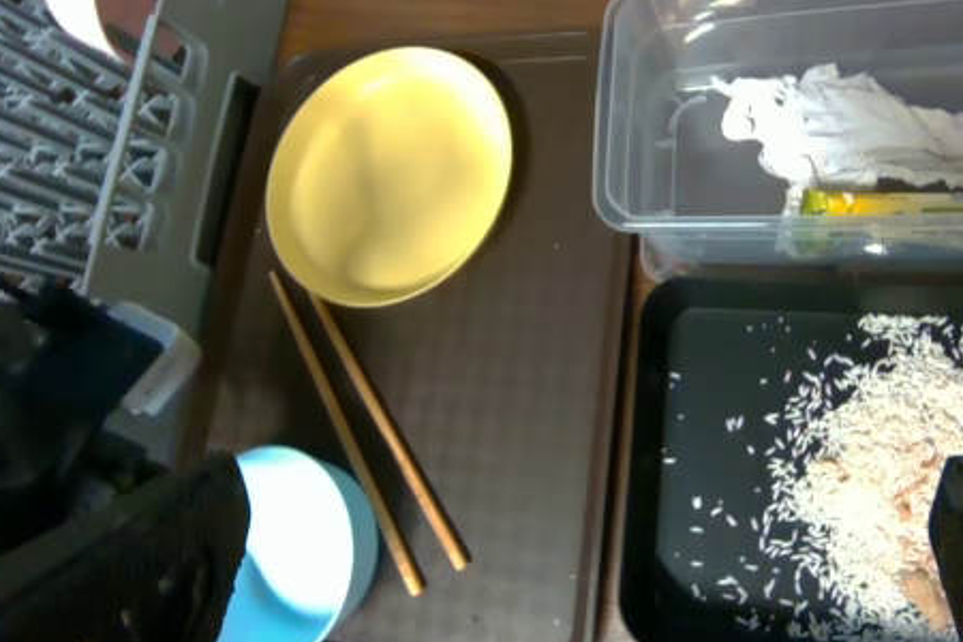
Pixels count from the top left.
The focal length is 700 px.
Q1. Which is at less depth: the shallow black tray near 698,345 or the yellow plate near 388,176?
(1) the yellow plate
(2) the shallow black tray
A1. (2) the shallow black tray

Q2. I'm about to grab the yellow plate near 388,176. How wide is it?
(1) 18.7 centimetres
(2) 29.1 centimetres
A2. (1) 18.7 centimetres

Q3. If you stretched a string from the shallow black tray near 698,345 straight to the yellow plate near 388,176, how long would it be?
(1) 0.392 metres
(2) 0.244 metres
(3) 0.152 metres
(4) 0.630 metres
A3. (2) 0.244 metres

